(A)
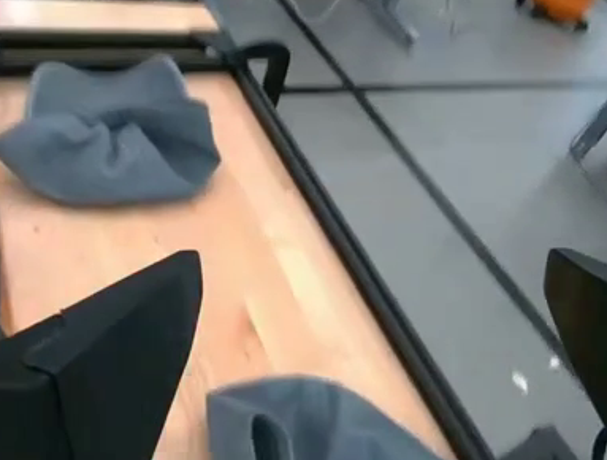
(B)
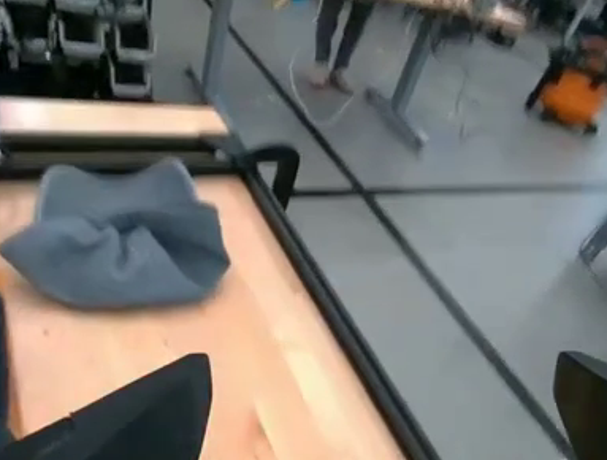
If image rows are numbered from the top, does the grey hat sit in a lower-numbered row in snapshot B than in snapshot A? no
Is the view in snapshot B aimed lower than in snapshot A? no
